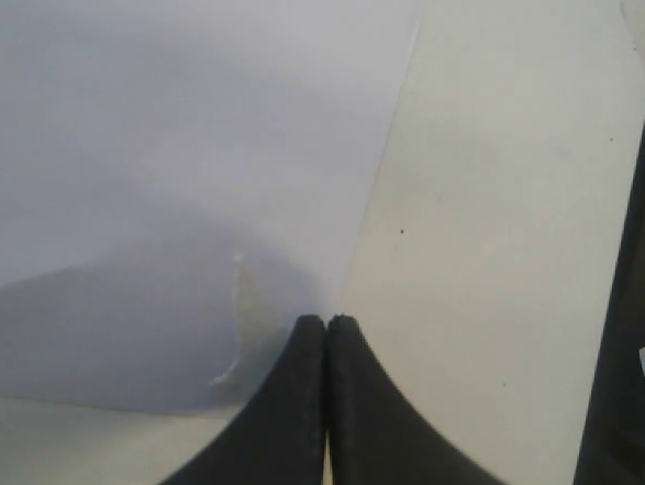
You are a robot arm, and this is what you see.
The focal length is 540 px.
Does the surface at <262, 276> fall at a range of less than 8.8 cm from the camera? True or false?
false
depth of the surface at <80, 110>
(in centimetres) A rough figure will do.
10 cm
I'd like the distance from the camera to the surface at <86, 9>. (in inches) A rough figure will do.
4 in
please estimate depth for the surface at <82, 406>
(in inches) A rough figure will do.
4 in
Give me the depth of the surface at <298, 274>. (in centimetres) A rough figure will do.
12 cm
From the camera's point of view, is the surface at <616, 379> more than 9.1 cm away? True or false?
true
